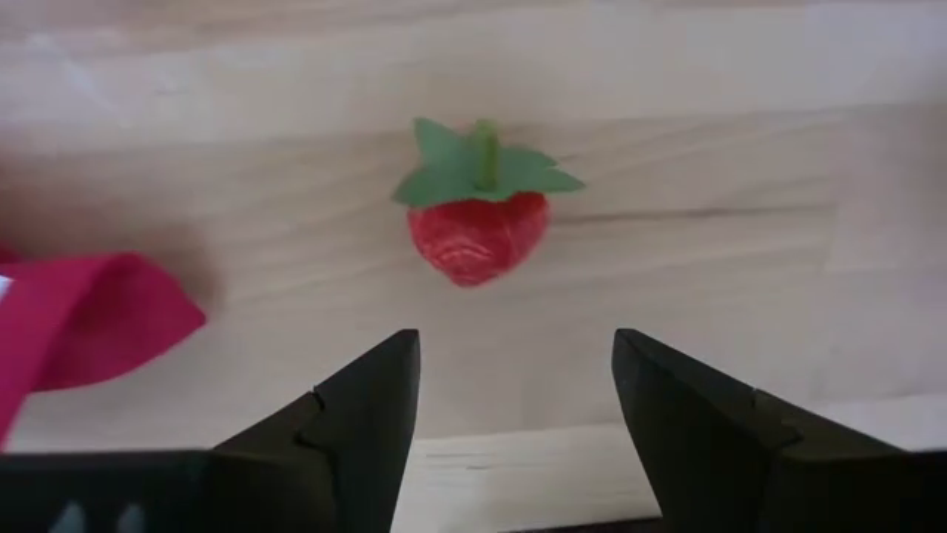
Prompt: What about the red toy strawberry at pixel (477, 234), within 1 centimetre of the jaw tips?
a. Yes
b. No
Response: b.

